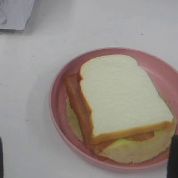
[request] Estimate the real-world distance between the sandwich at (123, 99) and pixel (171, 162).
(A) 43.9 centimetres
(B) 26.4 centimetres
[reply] B
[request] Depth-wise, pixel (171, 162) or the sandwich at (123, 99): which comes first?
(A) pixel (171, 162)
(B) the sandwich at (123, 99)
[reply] A
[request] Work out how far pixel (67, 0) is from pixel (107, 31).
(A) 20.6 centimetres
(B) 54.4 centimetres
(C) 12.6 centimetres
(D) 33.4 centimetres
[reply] C
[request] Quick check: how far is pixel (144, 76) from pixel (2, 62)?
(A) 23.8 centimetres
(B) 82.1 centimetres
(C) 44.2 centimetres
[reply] A
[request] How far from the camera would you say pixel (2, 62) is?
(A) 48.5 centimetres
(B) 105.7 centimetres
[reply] A
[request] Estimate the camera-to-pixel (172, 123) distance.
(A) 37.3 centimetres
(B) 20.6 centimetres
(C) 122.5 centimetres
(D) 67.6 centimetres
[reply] A
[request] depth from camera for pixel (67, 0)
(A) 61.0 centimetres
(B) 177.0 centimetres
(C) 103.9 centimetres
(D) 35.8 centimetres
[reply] A
